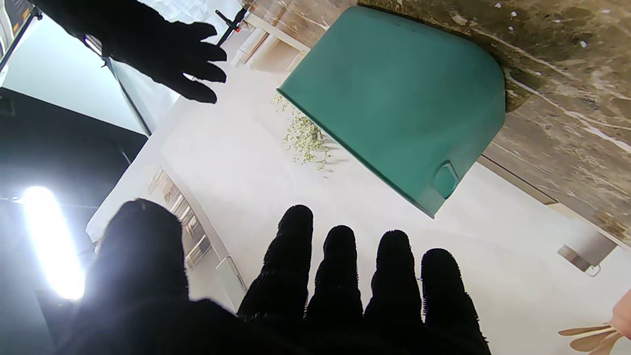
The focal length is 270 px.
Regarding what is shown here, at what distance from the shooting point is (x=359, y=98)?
265 millimetres

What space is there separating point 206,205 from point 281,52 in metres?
0.576

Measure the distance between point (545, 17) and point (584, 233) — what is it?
1.588 feet

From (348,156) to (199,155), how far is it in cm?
56.6

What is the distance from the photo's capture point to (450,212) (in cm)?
57.7

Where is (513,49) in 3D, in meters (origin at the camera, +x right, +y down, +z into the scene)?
(0.158, -0.108, 0.216)

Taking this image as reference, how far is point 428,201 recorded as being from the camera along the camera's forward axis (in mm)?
273

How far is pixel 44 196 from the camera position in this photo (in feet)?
6.926

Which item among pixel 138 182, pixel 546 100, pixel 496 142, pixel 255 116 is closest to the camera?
pixel 546 100

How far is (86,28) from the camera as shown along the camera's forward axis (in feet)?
0.766

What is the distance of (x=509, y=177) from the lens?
1.636ft

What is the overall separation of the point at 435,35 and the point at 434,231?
0.433 metres

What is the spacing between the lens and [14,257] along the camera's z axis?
204.1cm

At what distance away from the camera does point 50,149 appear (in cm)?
255.4

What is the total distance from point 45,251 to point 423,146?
9.178ft

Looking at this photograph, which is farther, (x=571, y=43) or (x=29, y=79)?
(x=29, y=79)

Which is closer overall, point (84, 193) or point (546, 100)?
point (546, 100)

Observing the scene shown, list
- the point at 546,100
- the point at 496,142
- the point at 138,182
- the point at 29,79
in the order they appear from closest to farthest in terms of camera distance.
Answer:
the point at 546,100
the point at 496,142
the point at 138,182
the point at 29,79

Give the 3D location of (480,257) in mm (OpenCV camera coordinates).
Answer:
(320, 149, 531)

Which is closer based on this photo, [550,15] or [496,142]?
[550,15]

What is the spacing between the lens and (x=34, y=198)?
6.767 feet

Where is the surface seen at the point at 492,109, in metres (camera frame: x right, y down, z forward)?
(0.168, -0.070, 0.260)

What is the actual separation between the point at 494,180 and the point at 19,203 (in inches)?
128.82
